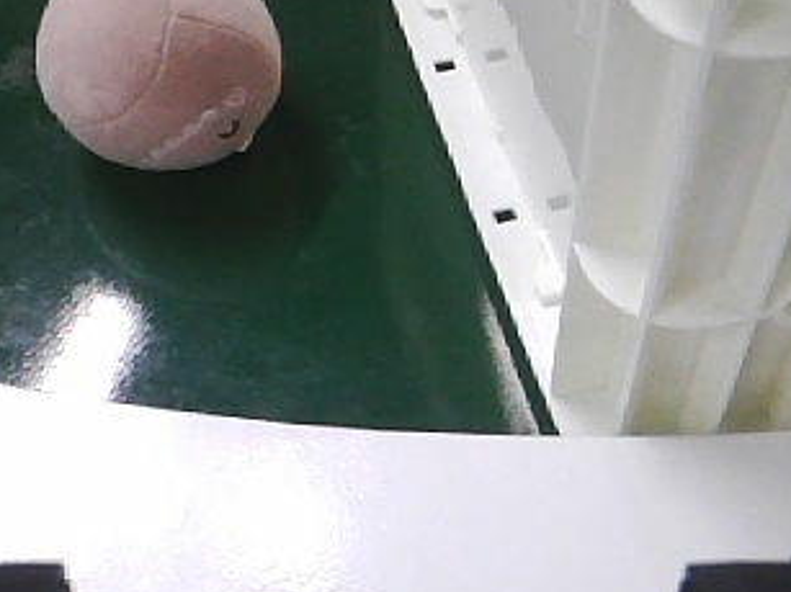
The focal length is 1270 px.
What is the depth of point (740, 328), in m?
0.321
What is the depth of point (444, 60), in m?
0.487
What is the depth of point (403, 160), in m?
0.464
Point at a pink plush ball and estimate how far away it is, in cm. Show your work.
Location: (158, 47)
Edge pixels: (37, 48), (279, 48)
Size in pixels = 279 - 37 = 242 px
Physical size: about 8.2 cm
Depth = focal length * physical size / size in pixels = 1270 * 8.2 / 242 = 43.0 cm
